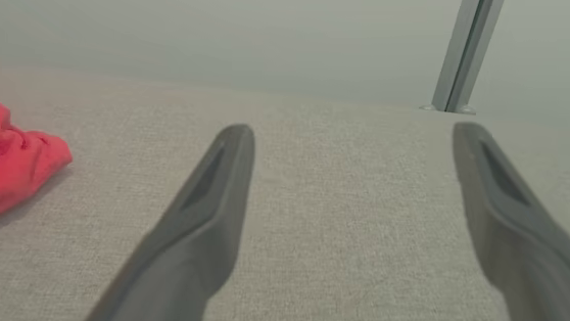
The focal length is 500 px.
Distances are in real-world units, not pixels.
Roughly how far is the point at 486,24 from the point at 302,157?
517 millimetres

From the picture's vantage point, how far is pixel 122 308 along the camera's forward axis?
0.072m

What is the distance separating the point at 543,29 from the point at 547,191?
0.487 m

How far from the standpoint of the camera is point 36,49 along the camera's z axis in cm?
70.7

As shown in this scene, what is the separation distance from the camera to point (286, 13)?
0.700m

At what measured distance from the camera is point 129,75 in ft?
2.408

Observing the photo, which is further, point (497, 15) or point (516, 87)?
point (516, 87)

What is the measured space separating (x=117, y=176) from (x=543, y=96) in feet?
2.413

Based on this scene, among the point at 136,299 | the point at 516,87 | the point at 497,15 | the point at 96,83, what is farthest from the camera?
the point at 516,87

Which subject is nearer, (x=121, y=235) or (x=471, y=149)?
(x=471, y=149)

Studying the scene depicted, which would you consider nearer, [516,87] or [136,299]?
[136,299]

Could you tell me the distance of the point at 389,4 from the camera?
0.702 m

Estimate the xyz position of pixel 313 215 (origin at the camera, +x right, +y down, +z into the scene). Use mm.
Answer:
(17, 33, 318)

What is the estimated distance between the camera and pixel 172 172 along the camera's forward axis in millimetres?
341

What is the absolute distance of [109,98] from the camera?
0.426 m

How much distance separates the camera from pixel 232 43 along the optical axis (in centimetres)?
72.1

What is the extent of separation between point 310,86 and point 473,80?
10.77 inches

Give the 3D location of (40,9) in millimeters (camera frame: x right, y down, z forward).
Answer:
(-313, -193, 677)

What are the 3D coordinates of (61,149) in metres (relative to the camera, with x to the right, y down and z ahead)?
(-0.128, -0.007, 0.318)

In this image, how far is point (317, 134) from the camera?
0.409 metres

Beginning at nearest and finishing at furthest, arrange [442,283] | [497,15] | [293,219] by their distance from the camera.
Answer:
[442,283], [293,219], [497,15]

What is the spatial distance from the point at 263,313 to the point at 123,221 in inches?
3.73

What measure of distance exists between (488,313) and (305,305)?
96mm
